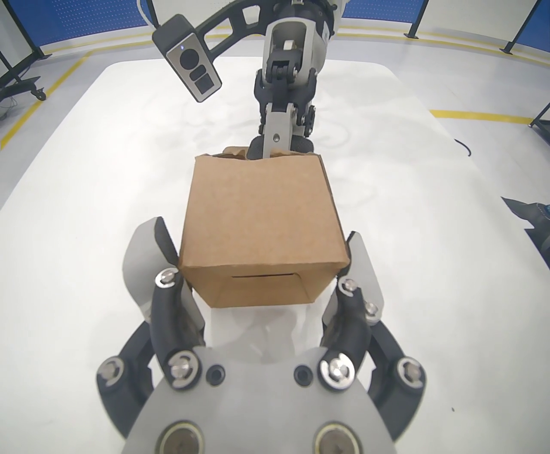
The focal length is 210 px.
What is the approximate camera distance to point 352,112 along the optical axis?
31.6 centimetres

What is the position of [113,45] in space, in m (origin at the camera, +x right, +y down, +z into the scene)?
(-1.723, -2.141, 2.162)

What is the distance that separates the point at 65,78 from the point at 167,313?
2934mm

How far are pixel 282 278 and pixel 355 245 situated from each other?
0.040 metres

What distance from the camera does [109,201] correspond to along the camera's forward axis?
21.3 centimetres

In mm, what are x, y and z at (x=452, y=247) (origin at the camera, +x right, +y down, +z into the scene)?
(188, 17, 194)

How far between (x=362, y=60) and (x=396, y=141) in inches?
90.13

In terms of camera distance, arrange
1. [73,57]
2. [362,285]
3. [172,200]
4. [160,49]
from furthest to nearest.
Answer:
[73,57]
[172,200]
[160,49]
[362,285]

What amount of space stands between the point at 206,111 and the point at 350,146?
0.707 feet

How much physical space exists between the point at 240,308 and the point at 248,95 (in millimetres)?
333

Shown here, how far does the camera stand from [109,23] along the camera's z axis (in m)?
2.007

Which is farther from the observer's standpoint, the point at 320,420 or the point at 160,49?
the point at 160,49

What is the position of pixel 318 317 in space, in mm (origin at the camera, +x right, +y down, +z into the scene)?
(44, 68, 159)

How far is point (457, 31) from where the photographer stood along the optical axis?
2336 millimetres

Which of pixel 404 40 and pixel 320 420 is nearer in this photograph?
pixel 320 420

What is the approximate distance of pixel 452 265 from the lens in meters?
0.184

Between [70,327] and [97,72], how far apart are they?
2681 millimetres

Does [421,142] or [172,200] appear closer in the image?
[172,200]

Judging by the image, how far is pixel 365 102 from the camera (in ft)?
1.102

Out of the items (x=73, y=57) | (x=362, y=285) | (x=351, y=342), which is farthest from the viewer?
(x=73, y=57)

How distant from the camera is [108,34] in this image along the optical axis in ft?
6.905

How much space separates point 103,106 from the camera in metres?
0.310

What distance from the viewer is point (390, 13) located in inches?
86.55
